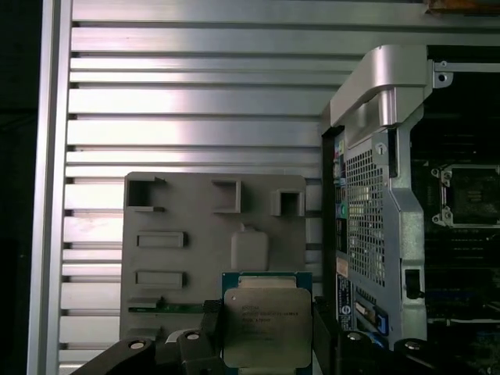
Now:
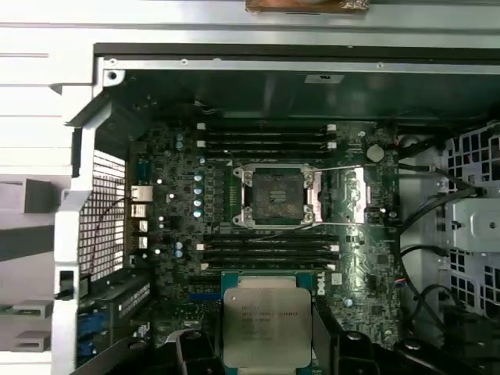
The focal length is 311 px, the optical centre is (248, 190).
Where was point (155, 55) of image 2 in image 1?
[485, 58]
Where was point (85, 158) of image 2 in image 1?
[402, 158]
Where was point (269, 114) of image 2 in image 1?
[465, 116]
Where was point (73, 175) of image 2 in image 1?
[391, 175]
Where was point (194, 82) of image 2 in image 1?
[483, 85]
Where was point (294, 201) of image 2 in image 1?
[492, 200]
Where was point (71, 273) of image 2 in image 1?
[416, 271]
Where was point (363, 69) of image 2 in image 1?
out of view
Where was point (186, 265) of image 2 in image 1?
hidden
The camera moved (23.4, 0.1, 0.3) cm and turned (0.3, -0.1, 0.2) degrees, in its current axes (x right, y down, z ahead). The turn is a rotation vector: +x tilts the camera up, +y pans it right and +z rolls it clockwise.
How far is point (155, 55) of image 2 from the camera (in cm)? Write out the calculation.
Match in image 1: (485, 58)
Lens distortion: small
Corrected for the turn = (485, 58) rotated by (-0.3, 0.1, -0.2) degrees = (485, 59)
Shift in x = 485 - 155 = 330 px
Pixels from centre = 485 - 248 = 237 px
Depth = (focal length * move right - pixels from centre * move ahead) / shift = (311 * 23.4 - 237 * 0.3) / 330 = (7277.4 - 71.1) / 330 = 7206.3 / 330 = 21.8 cm
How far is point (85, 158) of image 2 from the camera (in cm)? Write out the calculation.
Match in image 1: (402, 158)
Lens distortion: small
Corrected for the turn = (402, 158) rotated by (-0.3, 0.1, -0.2) degrees = (402, 159)
Shift in x = 402 - 85 = 317 px
Pixels from centre = 402 - 248 = 154 px
Depth = (focal length * move right - pixels from centre * move ahead) / shift = (311 * 23.4 - 154 * 0.3) / 317 = (7277.4 - 46.2) / 317 = 7231.2 / 317 = 22.8 cm
